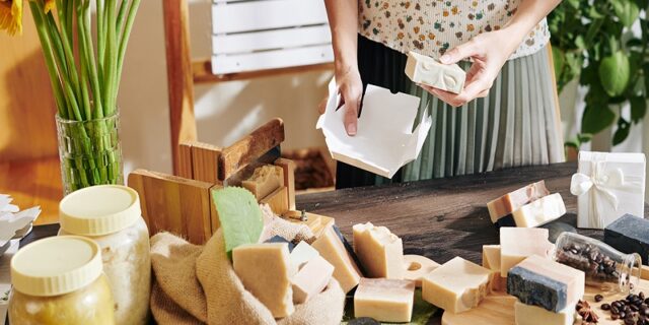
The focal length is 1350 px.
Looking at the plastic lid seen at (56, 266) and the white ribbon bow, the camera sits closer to the plastic lid.
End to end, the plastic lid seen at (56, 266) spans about 0.1 m.
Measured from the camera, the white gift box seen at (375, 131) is 1.9 m away.
